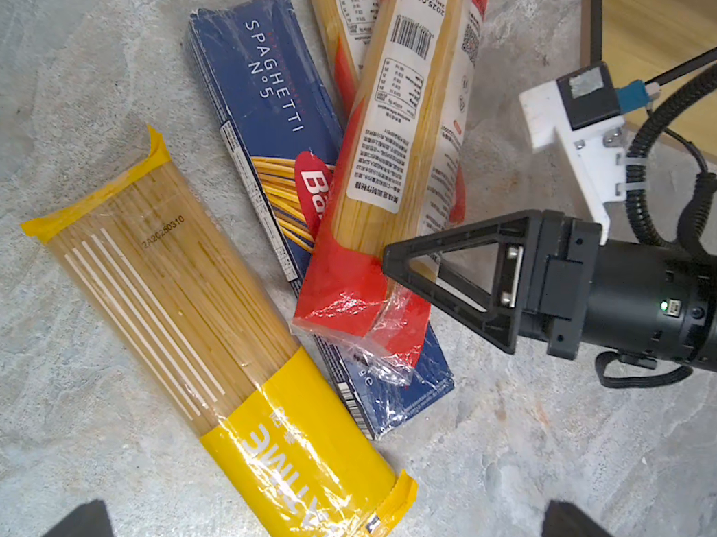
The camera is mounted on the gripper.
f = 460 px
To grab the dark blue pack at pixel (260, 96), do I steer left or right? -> left
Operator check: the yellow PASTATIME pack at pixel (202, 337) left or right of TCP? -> left
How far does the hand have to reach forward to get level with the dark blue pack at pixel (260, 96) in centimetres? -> 22.9
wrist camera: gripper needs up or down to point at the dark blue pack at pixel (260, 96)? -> up
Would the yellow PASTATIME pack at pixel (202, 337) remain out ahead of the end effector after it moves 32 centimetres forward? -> no
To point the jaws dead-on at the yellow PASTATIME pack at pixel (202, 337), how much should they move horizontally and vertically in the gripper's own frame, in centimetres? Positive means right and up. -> -7.4, -7.0
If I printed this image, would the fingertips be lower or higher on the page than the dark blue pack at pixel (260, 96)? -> lower
